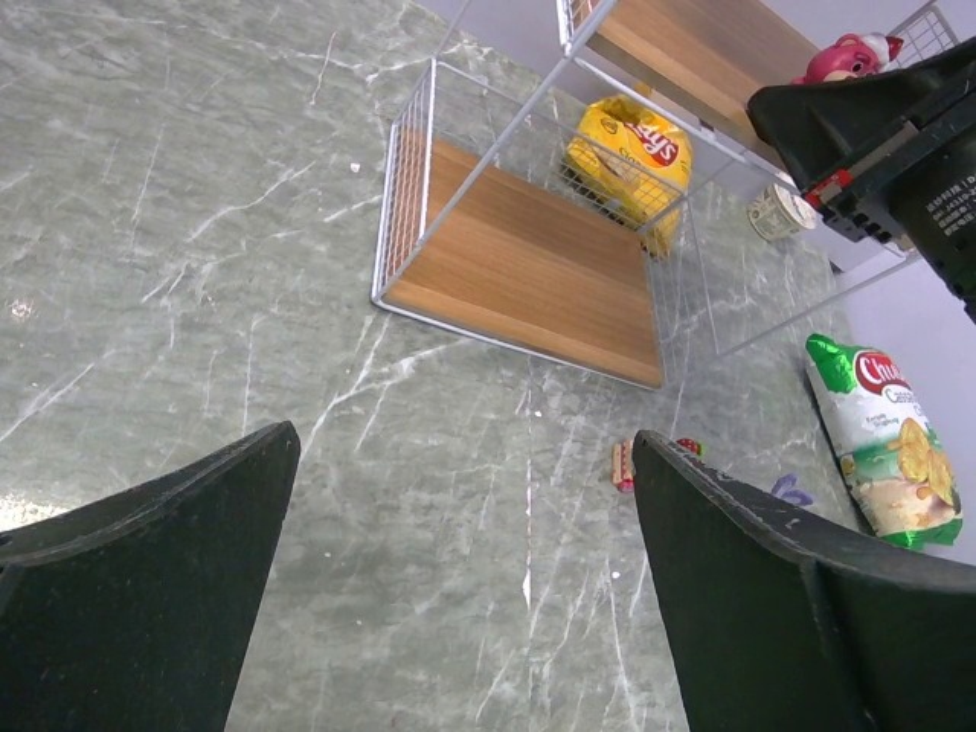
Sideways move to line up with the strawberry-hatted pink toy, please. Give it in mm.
197 millimeters to the right.
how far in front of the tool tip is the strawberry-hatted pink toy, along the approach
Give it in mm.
245 millimeters.
